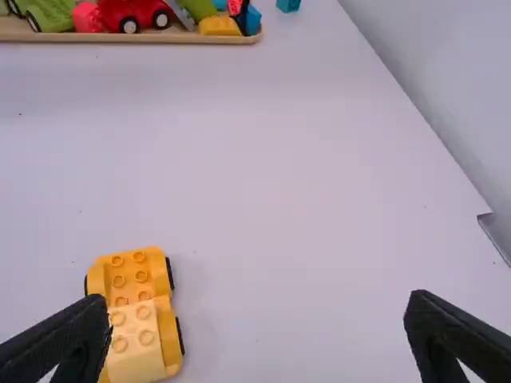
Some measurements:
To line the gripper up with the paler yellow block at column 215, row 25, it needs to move 6.1 centimetres to the left.
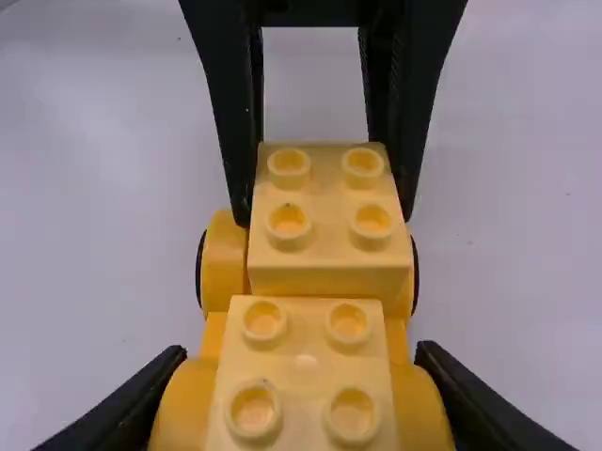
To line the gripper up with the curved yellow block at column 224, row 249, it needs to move 2.0 centimetres to the left.
